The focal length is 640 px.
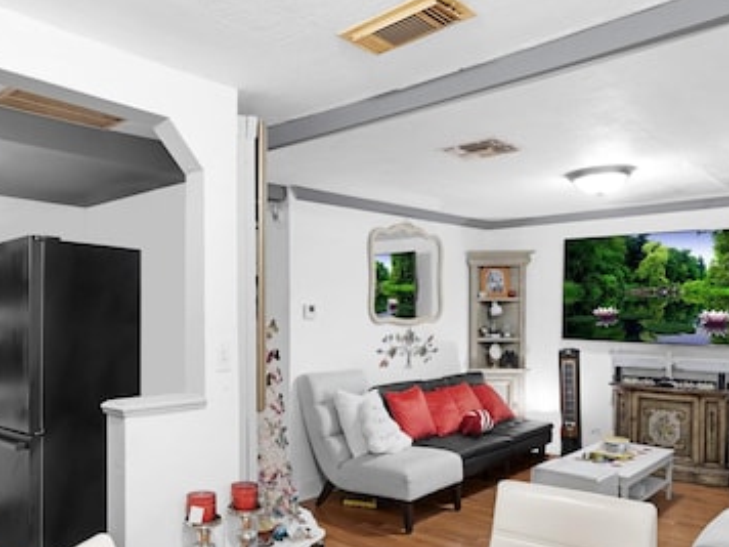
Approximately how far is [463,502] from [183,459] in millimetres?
3013

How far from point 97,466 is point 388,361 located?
2.82m

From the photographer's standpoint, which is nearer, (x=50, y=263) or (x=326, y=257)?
(x=50, y=263)

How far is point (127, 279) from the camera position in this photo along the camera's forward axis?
11.9 ft

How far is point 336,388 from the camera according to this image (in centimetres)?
475

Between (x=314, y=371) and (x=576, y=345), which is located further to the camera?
(x=576, y=345)

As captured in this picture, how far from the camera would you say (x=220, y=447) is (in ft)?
8.00

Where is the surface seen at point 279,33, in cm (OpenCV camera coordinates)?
(-29, -79, 216)

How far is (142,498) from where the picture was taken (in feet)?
7.02

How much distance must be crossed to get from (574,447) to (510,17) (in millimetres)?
4745

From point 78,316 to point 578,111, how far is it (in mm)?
2726

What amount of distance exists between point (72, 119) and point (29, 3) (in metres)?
1.02

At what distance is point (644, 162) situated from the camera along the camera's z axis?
4.37 m

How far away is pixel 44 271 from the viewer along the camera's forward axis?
10.2 feet

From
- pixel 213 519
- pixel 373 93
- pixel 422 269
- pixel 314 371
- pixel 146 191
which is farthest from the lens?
pixel 422 269

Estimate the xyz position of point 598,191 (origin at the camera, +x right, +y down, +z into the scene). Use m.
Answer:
(1.54, -0.53, 4.66)

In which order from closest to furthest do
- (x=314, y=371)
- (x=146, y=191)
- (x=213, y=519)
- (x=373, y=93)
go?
(x=213, y=519) < (x=373, y=93) < (x=146, y=191) < (x=314, y=371)

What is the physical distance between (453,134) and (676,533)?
292 cm

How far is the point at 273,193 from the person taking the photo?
4553mm

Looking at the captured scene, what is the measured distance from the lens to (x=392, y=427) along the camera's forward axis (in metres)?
4.53

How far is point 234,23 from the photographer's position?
207 cm

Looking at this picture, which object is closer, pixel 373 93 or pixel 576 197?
pixel 373 93

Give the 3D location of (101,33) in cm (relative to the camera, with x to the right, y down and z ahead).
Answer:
(-88, -80, 208)
